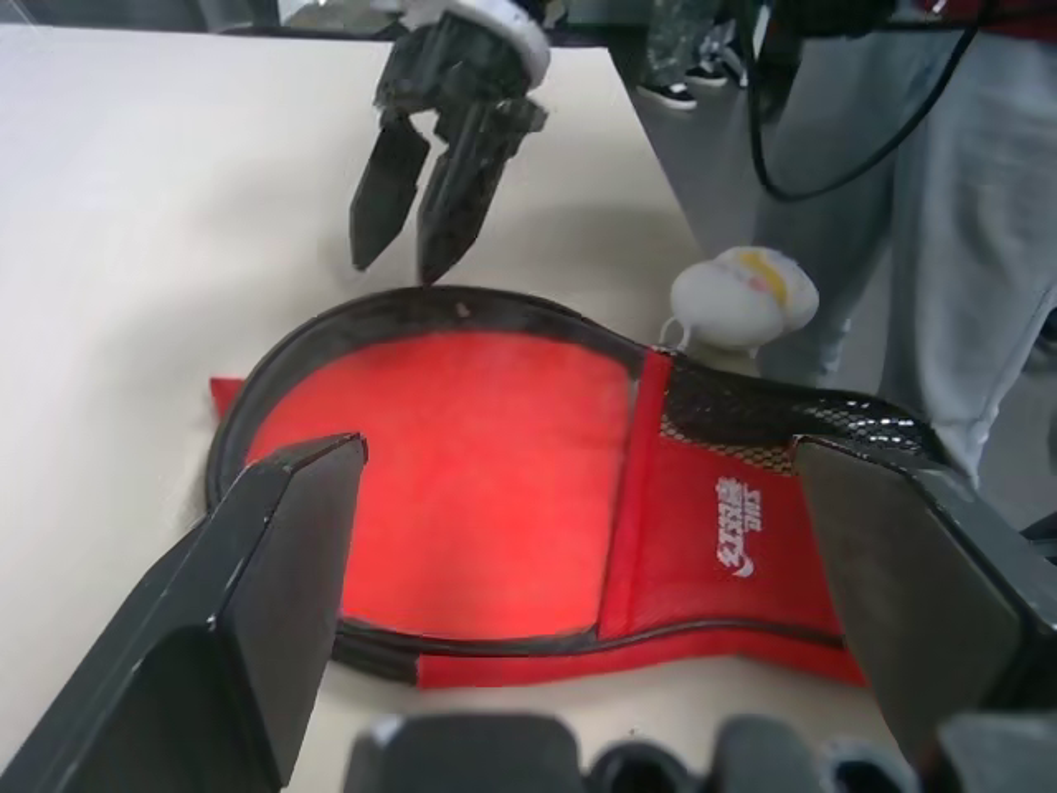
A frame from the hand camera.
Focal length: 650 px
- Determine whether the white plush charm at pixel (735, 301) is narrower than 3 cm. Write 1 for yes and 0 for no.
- 0
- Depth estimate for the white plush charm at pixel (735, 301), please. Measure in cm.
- 29.9 cm
